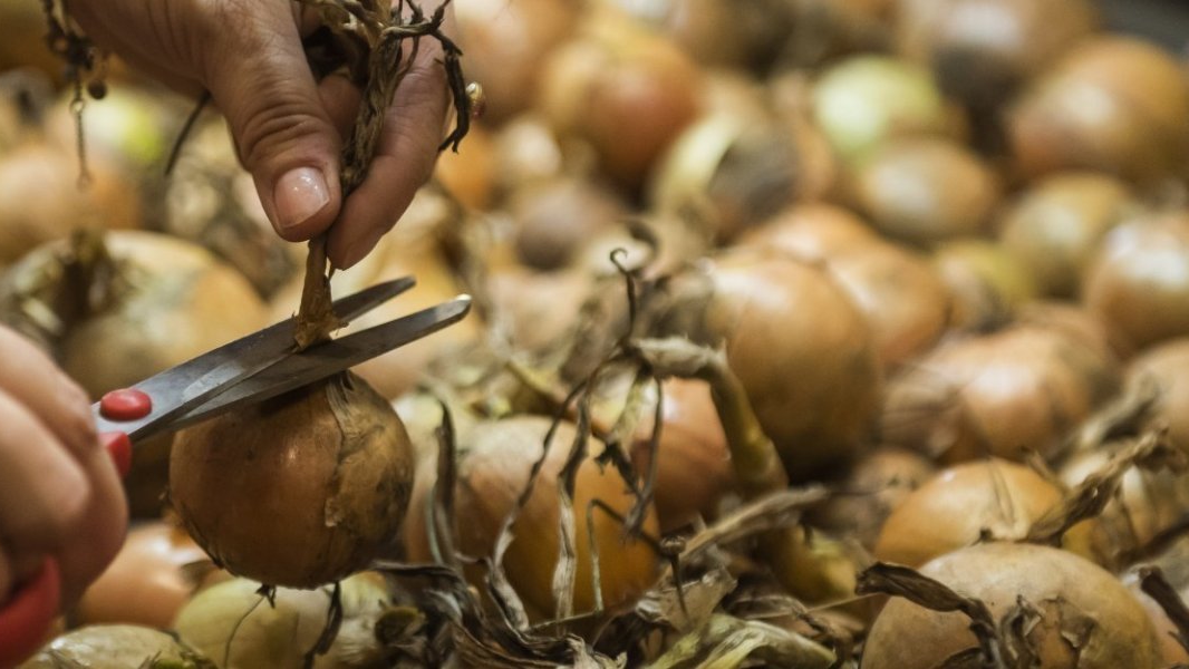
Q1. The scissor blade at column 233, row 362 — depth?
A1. It's 22.9 inches away.

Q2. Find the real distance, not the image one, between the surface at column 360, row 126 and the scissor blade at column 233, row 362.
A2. Close to 2.6 inches.

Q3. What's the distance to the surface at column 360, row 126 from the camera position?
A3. Close to 22.7 inches.

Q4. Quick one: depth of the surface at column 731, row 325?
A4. That's 27.9 inches.

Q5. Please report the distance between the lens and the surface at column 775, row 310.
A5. It's 27.8 inches away.

